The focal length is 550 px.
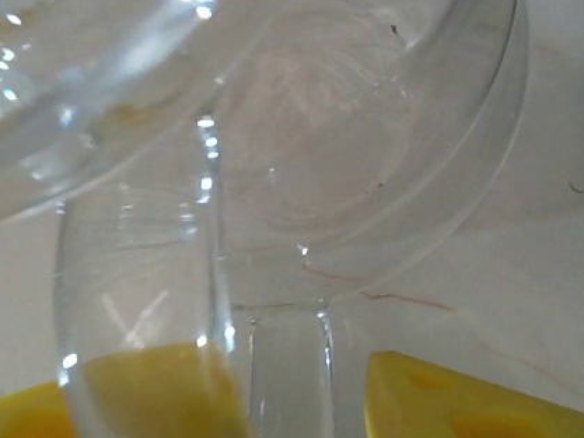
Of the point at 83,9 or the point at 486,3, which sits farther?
the point at 83,9

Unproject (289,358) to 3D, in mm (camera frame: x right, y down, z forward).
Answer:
(-1, 30, 119)

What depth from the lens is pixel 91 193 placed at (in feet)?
0.45

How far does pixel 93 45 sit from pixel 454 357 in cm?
12.0

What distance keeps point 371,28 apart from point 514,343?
0.08 meters

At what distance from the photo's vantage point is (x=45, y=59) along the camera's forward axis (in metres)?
0.15

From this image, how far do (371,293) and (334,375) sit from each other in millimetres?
19

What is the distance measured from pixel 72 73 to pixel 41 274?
2.16 inches

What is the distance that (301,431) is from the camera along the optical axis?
0.381 ft

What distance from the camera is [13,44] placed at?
15.3 cm

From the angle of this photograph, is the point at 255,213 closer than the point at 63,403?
No

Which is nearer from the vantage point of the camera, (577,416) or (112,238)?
(577,416)

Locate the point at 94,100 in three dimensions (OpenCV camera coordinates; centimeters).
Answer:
(-5.3, -3.2, 14.2)

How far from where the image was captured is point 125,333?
13.0 centimetres

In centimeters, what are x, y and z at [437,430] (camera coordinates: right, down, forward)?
(1.7, 2.5, 6.8)

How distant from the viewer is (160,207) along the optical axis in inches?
5.23

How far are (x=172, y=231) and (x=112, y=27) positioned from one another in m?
0.06

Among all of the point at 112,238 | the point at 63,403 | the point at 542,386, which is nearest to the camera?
the point at 63,403

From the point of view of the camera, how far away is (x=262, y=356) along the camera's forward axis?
0.12 metres

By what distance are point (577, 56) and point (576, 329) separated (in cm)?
5.8

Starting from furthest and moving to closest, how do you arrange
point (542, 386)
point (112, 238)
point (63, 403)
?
point (112, 238)
point (542, 386)
point (63, 403)

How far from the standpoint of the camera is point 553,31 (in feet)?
0.40

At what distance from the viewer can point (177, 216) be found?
0.430 feet
